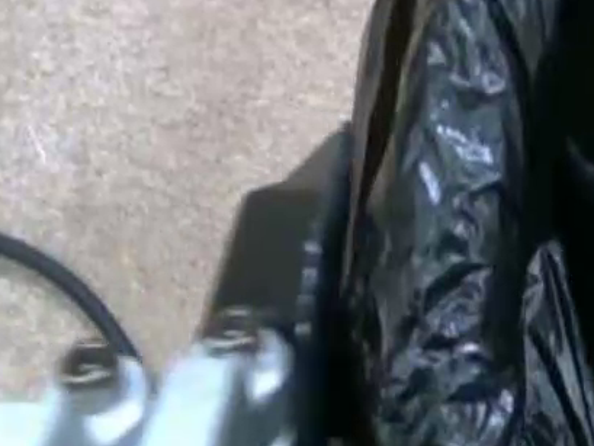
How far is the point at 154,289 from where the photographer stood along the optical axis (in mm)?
327

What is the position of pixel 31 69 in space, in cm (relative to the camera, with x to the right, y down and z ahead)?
(-12.3, -5.5, 35.1)

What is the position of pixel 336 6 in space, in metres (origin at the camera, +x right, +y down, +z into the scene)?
(0.020, -0.080, 0.345)

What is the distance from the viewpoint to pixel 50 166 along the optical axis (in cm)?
34.2

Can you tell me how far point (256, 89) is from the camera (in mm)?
345

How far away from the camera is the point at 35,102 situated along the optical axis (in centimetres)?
34.8

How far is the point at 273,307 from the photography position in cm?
9.0

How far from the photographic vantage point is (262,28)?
1.146 ft

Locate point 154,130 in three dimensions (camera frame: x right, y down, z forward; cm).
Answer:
(-6.5, -3.3, 34.4)

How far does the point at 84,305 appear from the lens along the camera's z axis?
0.317 metres

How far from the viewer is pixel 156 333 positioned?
322 millimetres

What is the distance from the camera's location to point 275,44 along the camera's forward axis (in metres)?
0.347
